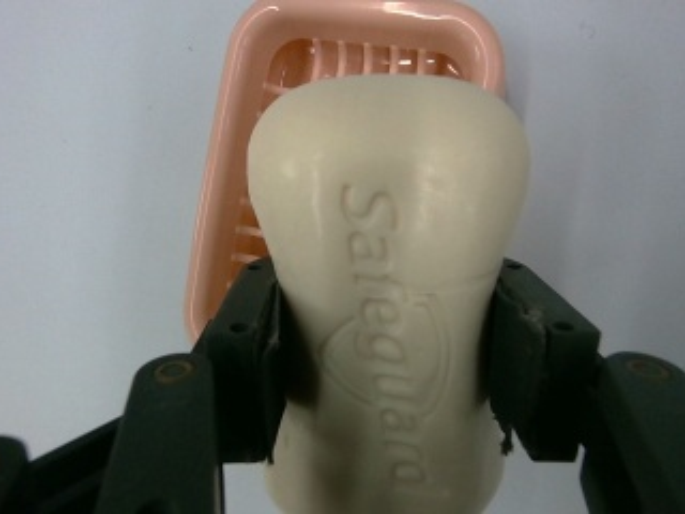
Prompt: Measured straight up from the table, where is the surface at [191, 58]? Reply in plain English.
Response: Measured up from the table, the surface at [191, 58] is at 0.0 cm.

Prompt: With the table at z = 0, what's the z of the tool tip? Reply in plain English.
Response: To bring its tips level with the table, the hand must descend 5.3 cm.

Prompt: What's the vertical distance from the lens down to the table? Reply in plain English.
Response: The lens's height over the table is 16.3 cm.

